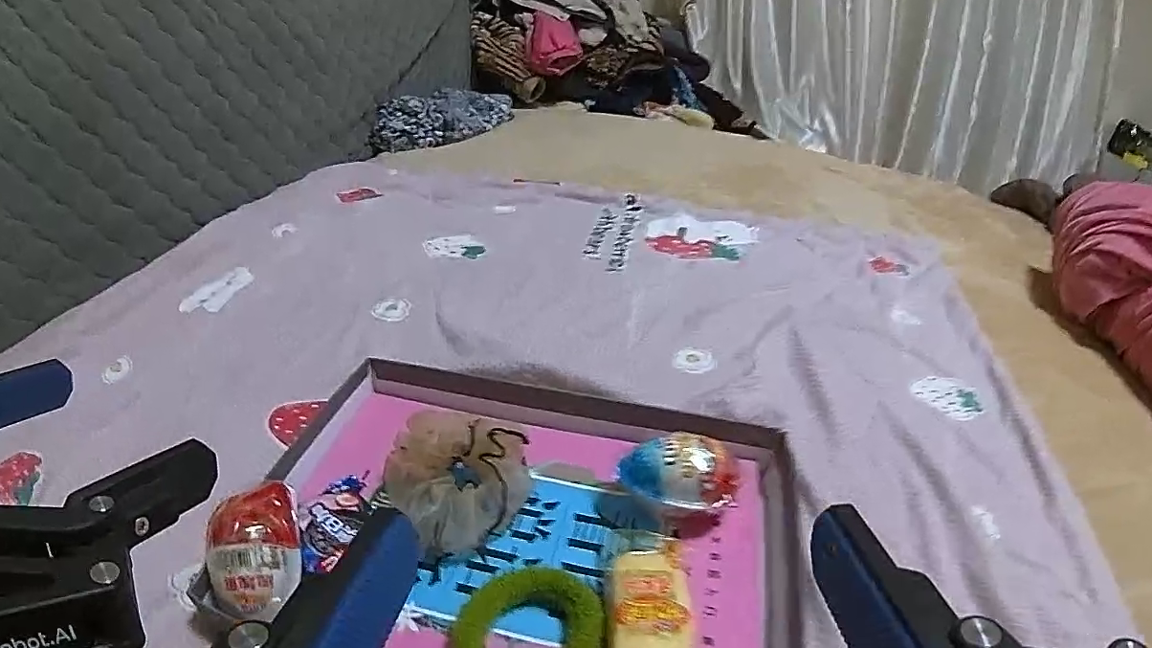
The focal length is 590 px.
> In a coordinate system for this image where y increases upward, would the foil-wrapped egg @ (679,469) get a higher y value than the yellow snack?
yes
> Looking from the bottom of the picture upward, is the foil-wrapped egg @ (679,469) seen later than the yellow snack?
yes
